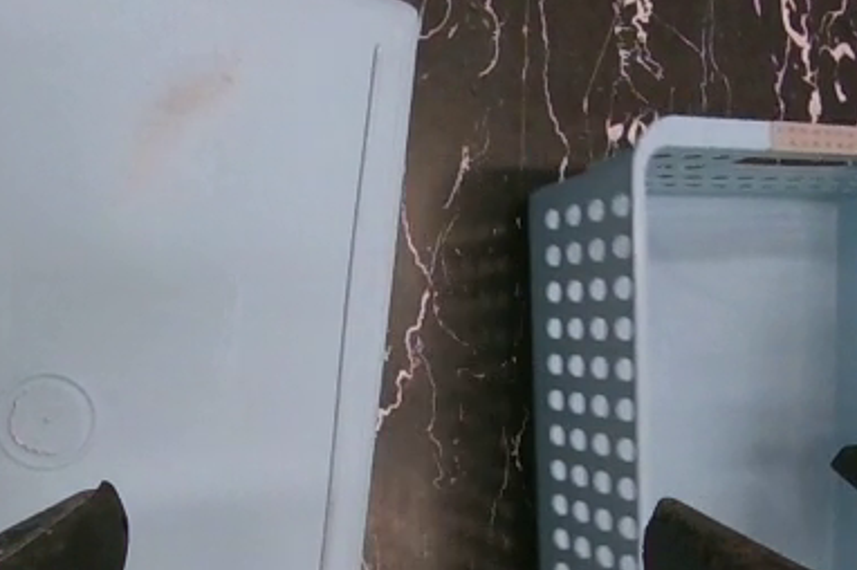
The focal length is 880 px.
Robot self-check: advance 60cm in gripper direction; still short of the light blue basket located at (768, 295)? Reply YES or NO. NO.
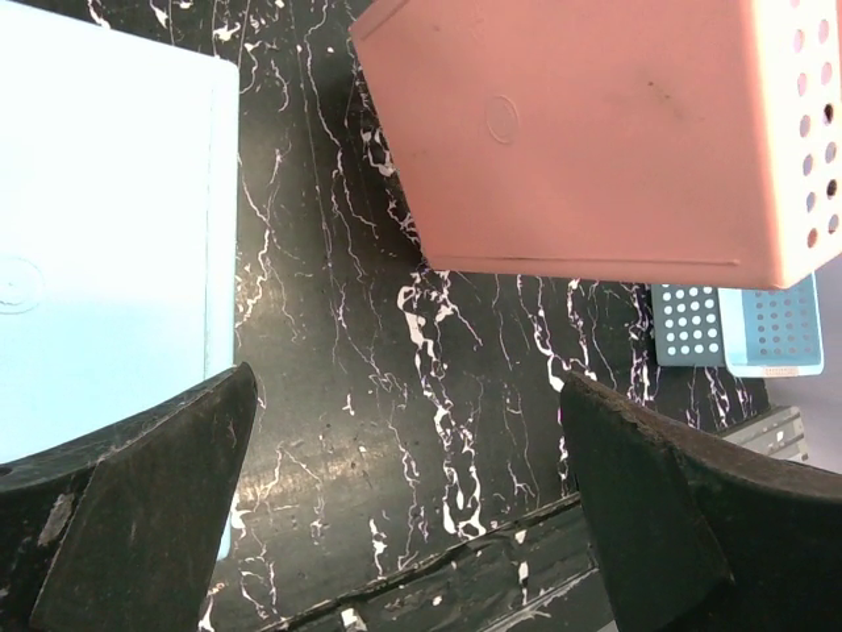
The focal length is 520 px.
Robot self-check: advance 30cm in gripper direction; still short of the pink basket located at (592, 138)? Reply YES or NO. NO.
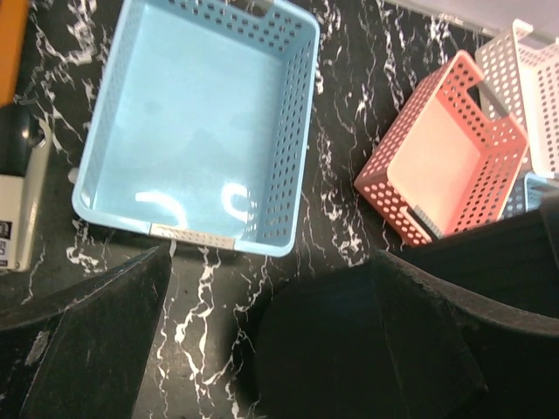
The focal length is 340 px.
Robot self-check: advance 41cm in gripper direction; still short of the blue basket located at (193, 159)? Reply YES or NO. NO.
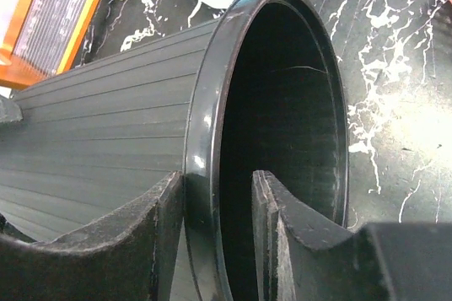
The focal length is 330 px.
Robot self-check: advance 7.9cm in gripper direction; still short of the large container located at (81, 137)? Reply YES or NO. NO.
